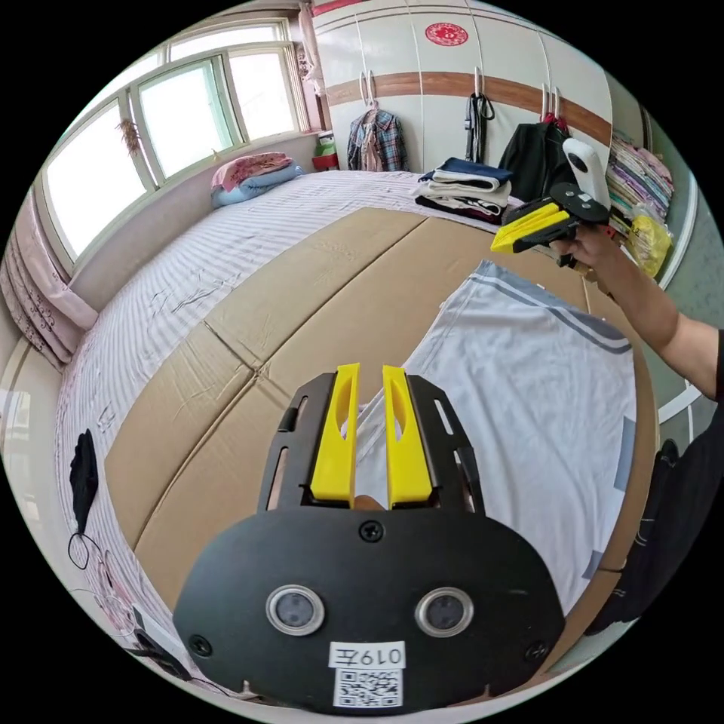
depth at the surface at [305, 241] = 63 centimetres
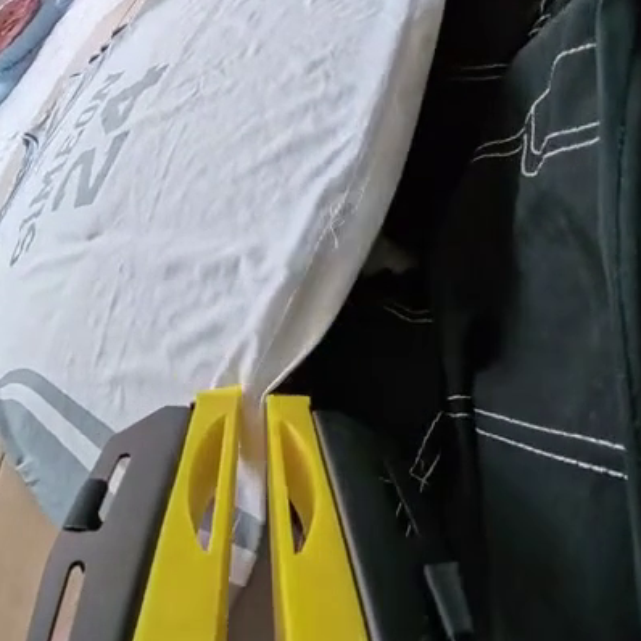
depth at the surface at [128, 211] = 43 centimetres
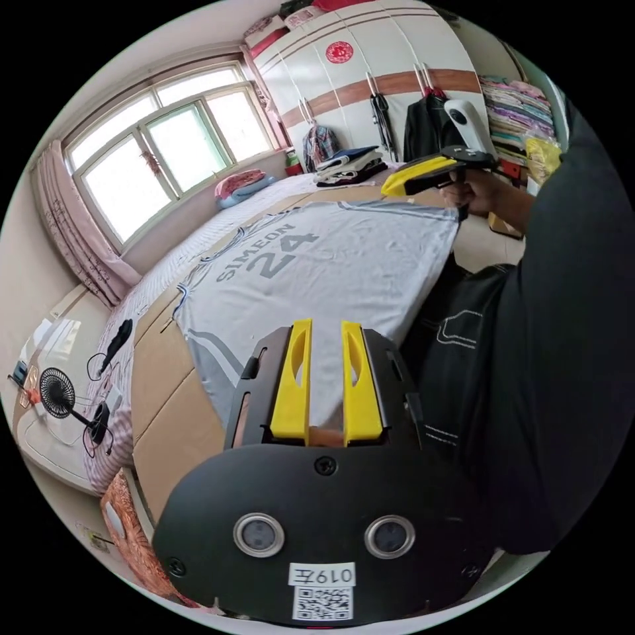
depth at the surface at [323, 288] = 40 centimetres
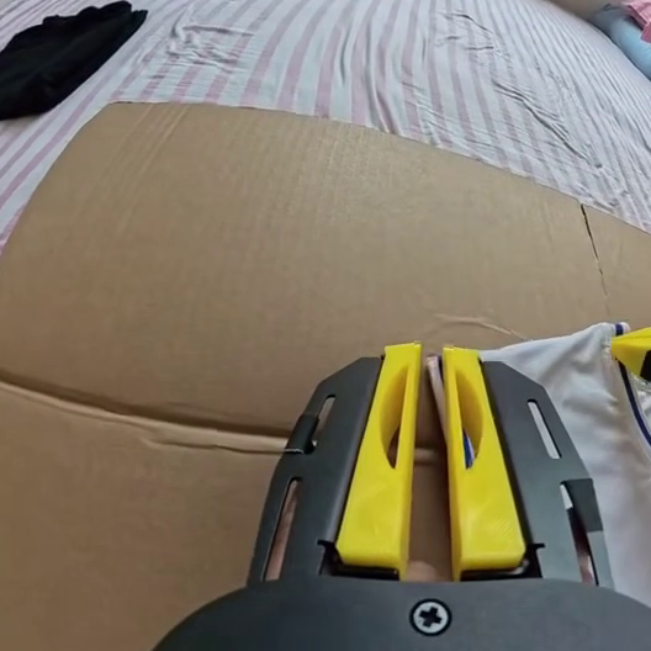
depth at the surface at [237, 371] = 23 centimetres
